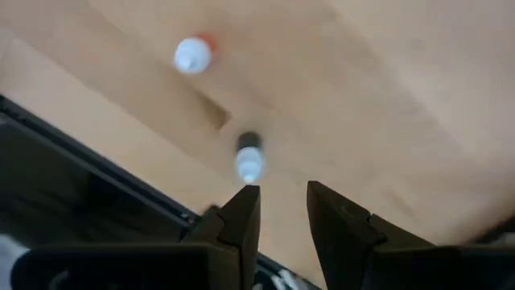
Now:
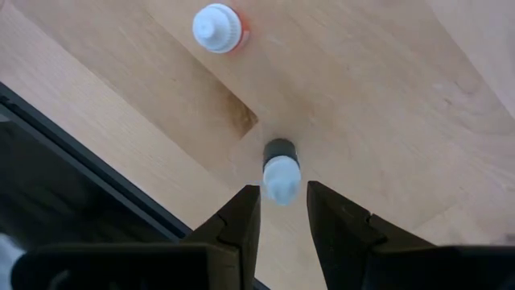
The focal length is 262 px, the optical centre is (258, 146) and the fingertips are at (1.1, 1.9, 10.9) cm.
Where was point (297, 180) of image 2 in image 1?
[263, 164]
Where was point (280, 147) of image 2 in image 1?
[250, 139]
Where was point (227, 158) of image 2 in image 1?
[208, 148]
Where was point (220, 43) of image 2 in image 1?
[197, 66]
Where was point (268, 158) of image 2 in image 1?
[240, 147]
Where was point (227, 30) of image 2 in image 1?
[201, 57]
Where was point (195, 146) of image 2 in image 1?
[182, 140]
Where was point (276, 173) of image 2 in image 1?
[247, 159]
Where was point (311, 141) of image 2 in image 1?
[273, 131]
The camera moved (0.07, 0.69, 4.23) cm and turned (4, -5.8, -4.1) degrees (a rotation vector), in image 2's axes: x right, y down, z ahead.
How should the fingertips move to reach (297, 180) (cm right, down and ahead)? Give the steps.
Match in image 1: (263, 164)
Lens distortion: small
Without the rotation = (263, 164) rotated by (-4, 5.8, 4.1) degrees = (288, 184)
Parallax in x = 288 - 297 = -9 px, too small to triangulate
Estimated depth ≈ 11.5 cm
Right of the camera = (x - centre x) * depth / focal length = (297 - 258) * 11.5 / 262 = 1.7 cm
Down from the camera = (y - centre y) * depth / focal length = (180 - 146) * 11.5 / 262 = 1.5 cm
Offset = (right, down, depth) - fingertips = (1.7, 1.5, 11.5) - (1.1, 1.9, 10.9) = (0.6, -0.4, 0.6) cm
Between the fingers? maybe
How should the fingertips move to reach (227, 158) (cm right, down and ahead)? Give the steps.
Match in image 1: (208, 148)
Lens distortion: small
Without the rotation = (208, 148) rotated by (-4, 5.8, 4.1) degrees = (234, 164)
Parallax in x = 234 - 227 = 7 px, too small to triangulate
Estimated depth ≈ 15.5 cm
Right of the camera = (x - centre x) * depth / focal length = (227 - 258) * 15.5 / 262 = -1.8 cm
Down from the camera = (y - centre y) * depth / focal length = (158 - 146) * 15.5 / 262 = 0.7 cm
Offset = (right, down, depth) - fingertips = (-1.8, 0.7, 15.5) - (1.1, 1.9, 10.9) = (-2.9, -1.2, 4.6) cm
Between the fingers? no
